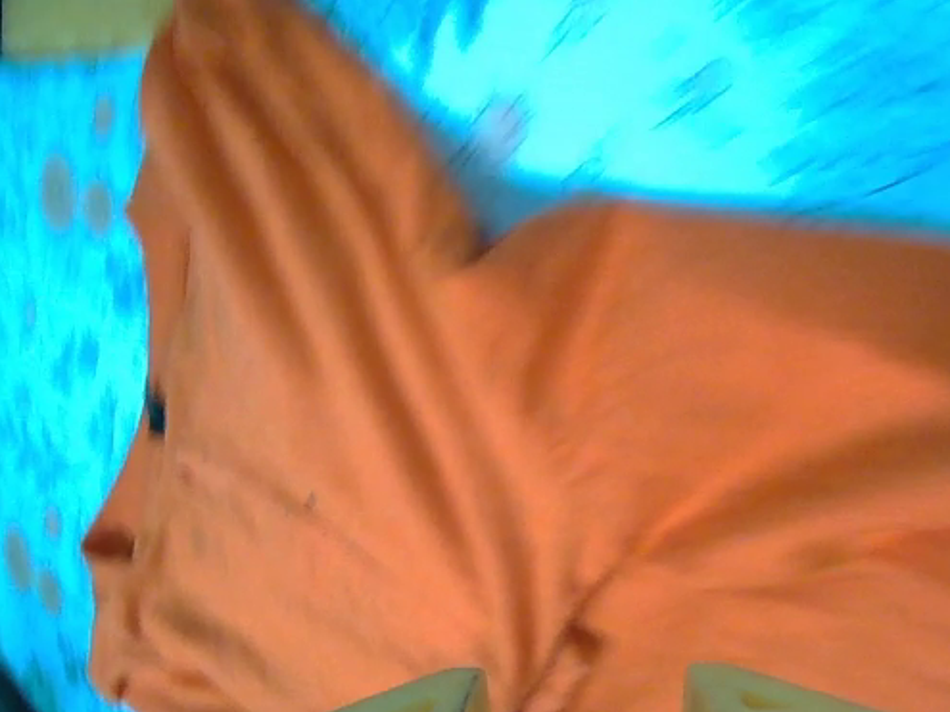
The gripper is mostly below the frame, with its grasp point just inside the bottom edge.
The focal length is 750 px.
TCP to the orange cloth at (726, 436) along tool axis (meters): 0.080
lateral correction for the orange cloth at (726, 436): right
